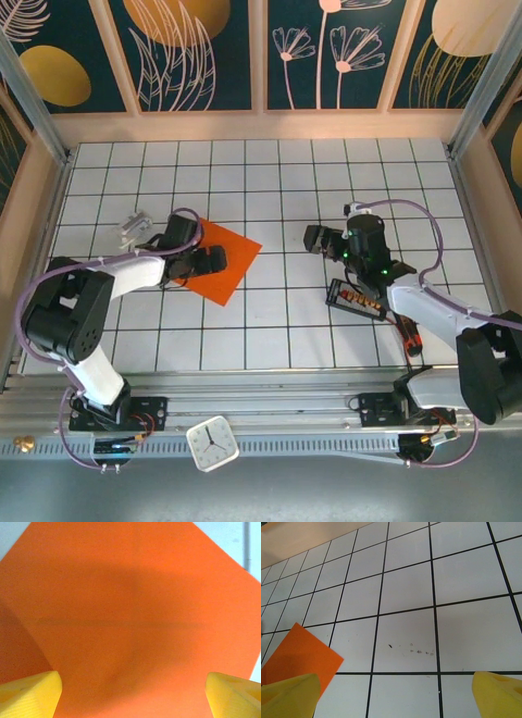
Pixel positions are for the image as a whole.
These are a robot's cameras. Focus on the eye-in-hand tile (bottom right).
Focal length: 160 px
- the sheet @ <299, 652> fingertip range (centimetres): 30.7
